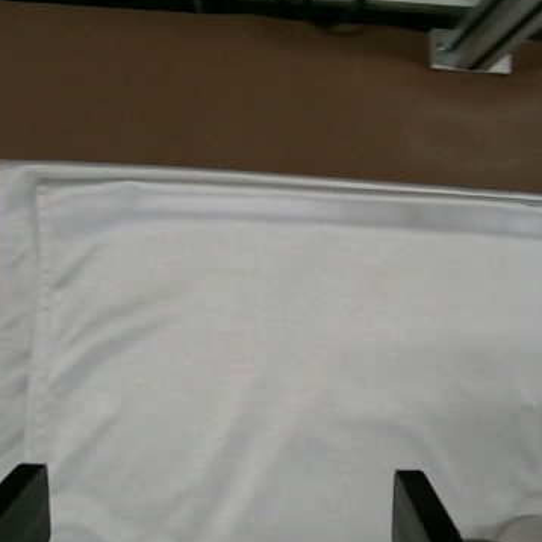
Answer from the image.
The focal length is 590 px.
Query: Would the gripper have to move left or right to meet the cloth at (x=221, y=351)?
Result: left
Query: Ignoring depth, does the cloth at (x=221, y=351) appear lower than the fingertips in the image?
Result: no
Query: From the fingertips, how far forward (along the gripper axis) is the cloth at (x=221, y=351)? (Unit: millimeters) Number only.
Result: 367
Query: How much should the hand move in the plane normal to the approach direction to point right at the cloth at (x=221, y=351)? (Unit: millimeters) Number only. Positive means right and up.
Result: (-24, -40)
